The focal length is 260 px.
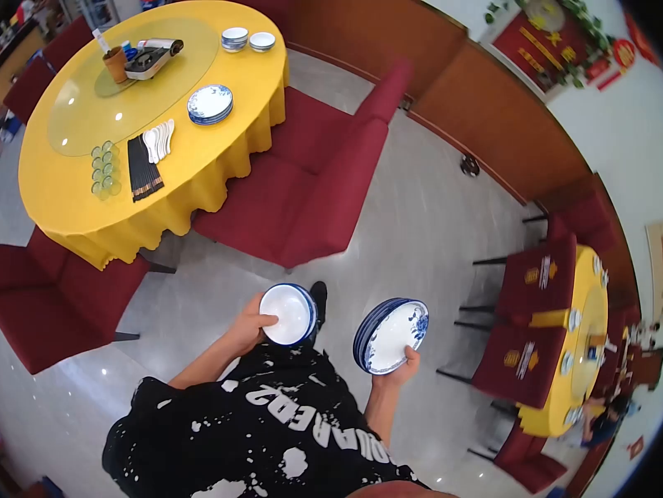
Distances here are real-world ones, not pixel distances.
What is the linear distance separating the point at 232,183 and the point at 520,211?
254.6cm

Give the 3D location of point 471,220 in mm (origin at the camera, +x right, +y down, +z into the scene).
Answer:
(1145, -228, 1853)

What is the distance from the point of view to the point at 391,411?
447 millimetres

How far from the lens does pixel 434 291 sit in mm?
1661

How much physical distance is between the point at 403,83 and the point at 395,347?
0.81 m

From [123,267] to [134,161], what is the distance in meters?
0.49

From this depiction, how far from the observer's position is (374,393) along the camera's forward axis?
465mm

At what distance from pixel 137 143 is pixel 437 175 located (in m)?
1.95

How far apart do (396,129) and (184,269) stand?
1793 mm

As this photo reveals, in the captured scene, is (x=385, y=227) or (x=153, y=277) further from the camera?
(x=385, y=227)

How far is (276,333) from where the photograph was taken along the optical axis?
1.483ft

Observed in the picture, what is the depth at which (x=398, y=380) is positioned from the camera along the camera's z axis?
0.46m

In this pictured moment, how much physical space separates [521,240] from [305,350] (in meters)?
2.50

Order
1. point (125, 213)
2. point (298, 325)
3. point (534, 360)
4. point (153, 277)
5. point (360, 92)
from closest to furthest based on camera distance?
point (298, 325), point (125, 213), point (534, 360), point (153, 277), point (360, 92)

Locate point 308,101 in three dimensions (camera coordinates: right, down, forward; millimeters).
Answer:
(-106, -740, 1132)

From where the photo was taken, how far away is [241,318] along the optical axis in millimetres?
415

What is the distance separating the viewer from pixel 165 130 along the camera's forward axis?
2.221ft

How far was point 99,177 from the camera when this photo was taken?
1.818 feet

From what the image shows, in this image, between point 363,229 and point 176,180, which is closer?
point 176,180

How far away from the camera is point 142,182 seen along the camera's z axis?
2.120 ft

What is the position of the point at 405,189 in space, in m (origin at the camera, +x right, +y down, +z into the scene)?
(0.542, -0.427, 1.769)

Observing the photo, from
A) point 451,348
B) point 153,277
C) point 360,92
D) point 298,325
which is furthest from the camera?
point 360,92

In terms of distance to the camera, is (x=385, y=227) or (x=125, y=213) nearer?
(x=125, y=213)
